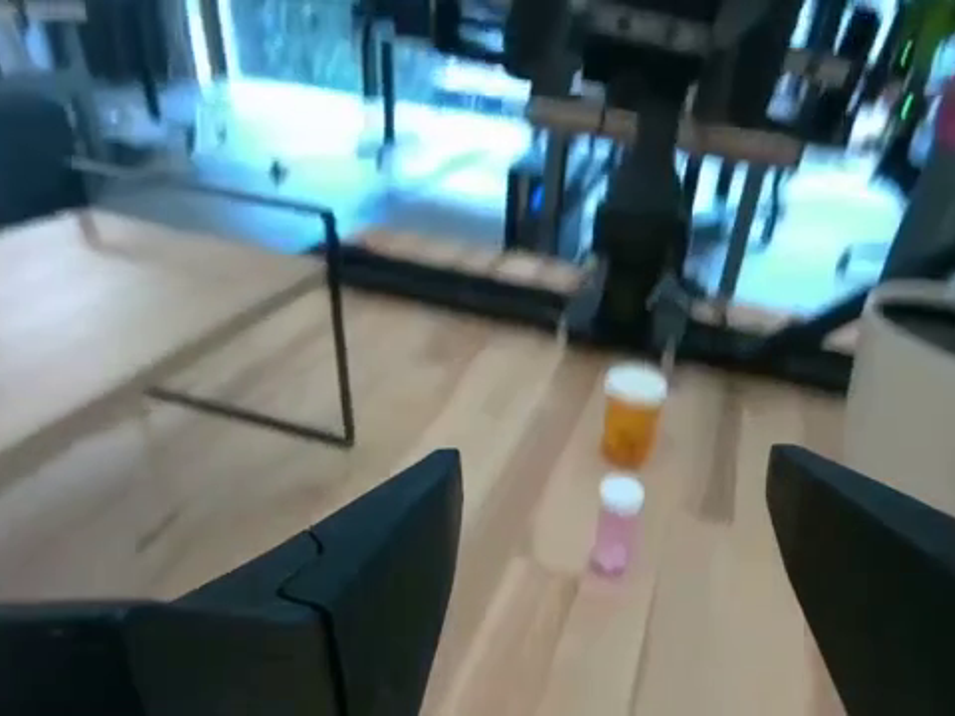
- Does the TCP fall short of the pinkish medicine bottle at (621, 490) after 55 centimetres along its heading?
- no
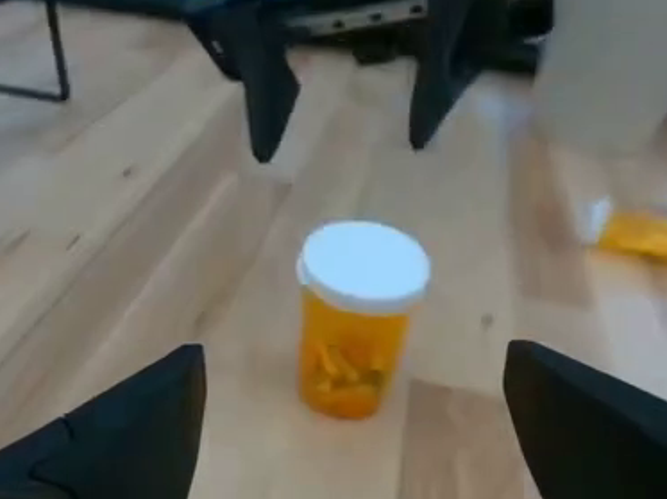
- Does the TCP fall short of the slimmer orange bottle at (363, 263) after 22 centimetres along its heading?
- no
